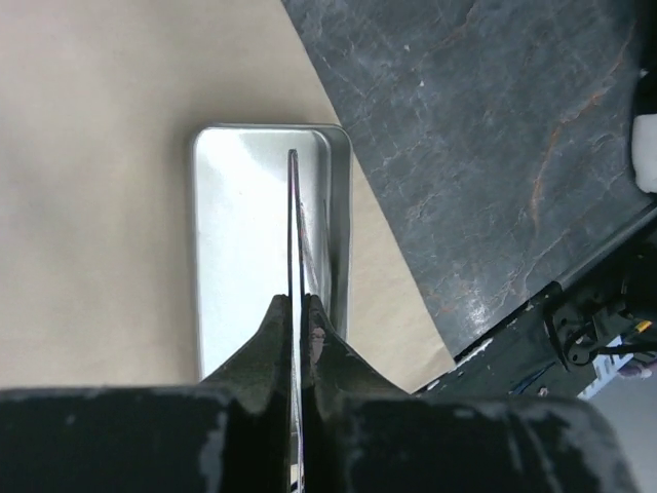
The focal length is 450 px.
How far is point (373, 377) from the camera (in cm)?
8.0
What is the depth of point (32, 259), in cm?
22.0
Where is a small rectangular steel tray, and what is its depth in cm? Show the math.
Pixel: (240, 151)
Edges: (195, 251), (350, 251)
Size in pixels = 350 - 195 = 155 px
True size ≈ 9.1 cm
Distance from the camera = focal length * true size / size in pixels = 450 * 9.1 / 155 = 26.4 cm
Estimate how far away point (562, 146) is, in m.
0.338
